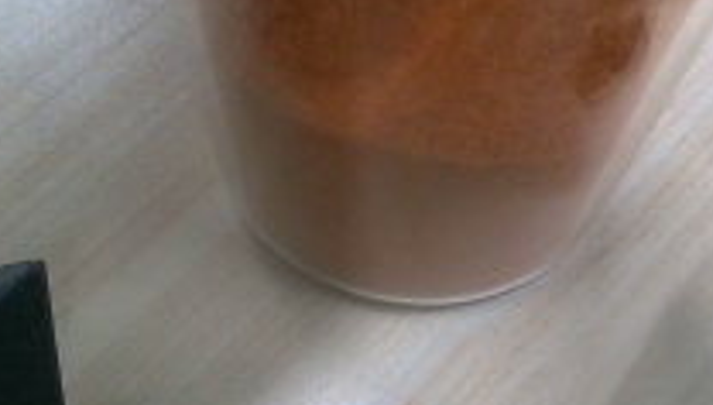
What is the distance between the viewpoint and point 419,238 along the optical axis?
0.094 meters

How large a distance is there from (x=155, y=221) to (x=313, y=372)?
4.0 centimetres

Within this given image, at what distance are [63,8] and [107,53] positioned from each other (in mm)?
17

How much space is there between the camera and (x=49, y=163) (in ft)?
0.452

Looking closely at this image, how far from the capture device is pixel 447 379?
120mm

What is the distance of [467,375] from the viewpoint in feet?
0.396

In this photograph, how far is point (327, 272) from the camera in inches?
4.92

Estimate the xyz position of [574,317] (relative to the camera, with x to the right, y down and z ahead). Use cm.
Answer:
(3.7, 2.0, 12.6)

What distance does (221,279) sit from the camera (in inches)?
5.02

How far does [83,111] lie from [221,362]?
0.058 meters

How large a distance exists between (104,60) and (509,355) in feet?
0.320

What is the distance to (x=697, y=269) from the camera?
131mm

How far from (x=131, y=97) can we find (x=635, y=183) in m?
0.098

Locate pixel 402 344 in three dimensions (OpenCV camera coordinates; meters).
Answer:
(0.008, 0.024, 0.123)

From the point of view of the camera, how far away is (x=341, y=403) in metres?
0.118

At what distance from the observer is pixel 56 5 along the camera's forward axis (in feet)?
0.517

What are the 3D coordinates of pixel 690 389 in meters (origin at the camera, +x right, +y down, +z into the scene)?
(0.054, 0.030, 0.120)

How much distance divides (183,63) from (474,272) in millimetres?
75
